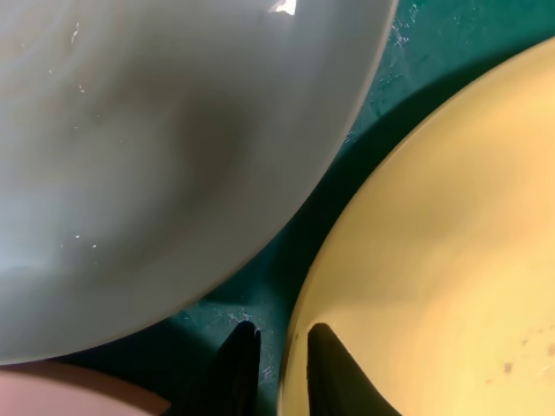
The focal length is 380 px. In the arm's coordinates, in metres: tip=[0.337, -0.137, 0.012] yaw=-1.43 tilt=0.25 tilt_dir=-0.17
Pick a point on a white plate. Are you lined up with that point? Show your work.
White plate: at (86, 185)
Going straight down, the gripper lands at: (276, 314)
Gap right in the image ≈ -0.049 m
Gap up in the image ≈ 0.039 m
Image right, in the arm's axes = (cos(yaw), sin(yaw)) = (cos(-1.43), sin(-1.43)) = (0.140, -0.990)
Image up, in the arm's axes = (-sin(yaw), cos(yaw)) = (0.990, 0.140)
Move = gap right × image right + gap up × image up = -0.049 × (0.140, -0.990) + 0.039 × (0.990, 0.140) = (0.032, 0.054) m
New position = tip + move = (0.337, -0.137) + (0.032, 0.054) = (0.369, -0.083) m
Distance to move = √(0.032² + 0.054²) = 0.063 m
Lined up (within 0.02 m)? 0.063 ≥ 0.02, so no
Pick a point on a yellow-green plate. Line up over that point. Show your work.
Yellow-green plate: at (490, 231)
Going straight down, the gripper lands at: (276, 314)
Gap right in the image ≈ 0.060 m
Gap up in the image ≈ 0.025 m
Image right, in the arm's axes = (cos(yaw), sin(yaw)) = (cos(-1.43), sin(-1.43)) = (0.140, -0.990)
Image up, in the arm's axes = (-sin(yaw), cos(yaw)) = (0.990, 0.140)
Move = gap right × image right + gap up × image up = 0.060 × (0.140, -0.990) + 0.025 × (0.990, 0.140) = (0.033, -0.056) m
New position = tip + move = (0.337, -0.137) + (0.033, -0.056) = (0.370, -0.193) m
Distance to move = √(0.033² + (-0.056)²) = 0.065 m
Lined up before the move (within 0.02 m)? 0.065 ≥ 0.02, so no
